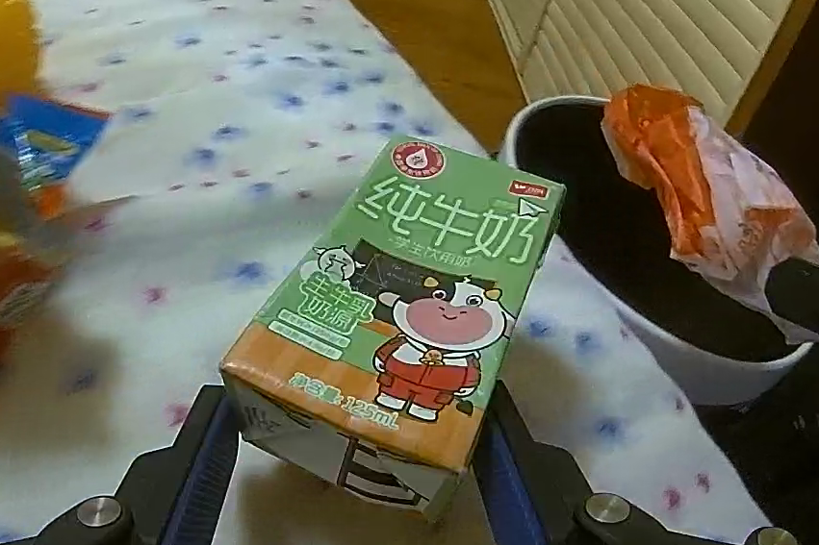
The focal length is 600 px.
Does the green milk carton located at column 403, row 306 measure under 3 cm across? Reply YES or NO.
NO
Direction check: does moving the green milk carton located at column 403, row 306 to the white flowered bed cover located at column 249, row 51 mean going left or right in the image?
Left
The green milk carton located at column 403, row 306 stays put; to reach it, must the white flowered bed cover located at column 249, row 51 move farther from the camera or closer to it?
Closer
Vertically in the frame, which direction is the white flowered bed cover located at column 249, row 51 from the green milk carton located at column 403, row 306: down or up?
Up
